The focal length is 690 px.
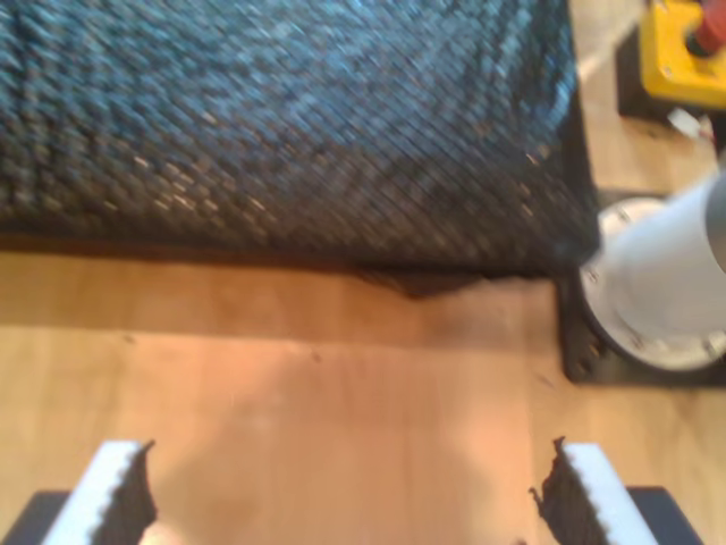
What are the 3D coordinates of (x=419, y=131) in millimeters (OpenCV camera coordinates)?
(31, -82, 390)

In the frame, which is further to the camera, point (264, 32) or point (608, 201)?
point (608, 201)

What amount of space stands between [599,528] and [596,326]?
38.3cm

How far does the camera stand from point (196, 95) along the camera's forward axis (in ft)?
1.221

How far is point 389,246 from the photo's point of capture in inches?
14.66

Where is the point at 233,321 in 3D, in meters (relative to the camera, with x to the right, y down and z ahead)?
(-0.083, 0.028, 0.437)

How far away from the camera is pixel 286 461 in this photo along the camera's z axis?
42.0 cm

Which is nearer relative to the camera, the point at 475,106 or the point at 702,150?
the point at 475,106

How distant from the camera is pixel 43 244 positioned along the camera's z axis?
0.422 metres

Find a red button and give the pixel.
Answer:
[715,27]

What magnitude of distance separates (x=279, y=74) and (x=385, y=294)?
6.20 inches

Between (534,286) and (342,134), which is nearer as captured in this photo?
(342,134)

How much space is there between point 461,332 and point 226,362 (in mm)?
156

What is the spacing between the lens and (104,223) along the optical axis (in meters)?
0.354

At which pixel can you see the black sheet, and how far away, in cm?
[284, 112], 37.8 cm

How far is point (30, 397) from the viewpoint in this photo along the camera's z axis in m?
0.401

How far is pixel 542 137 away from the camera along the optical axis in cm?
40.7

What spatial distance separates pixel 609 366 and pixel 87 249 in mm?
350

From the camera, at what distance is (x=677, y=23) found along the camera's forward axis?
50.9cm
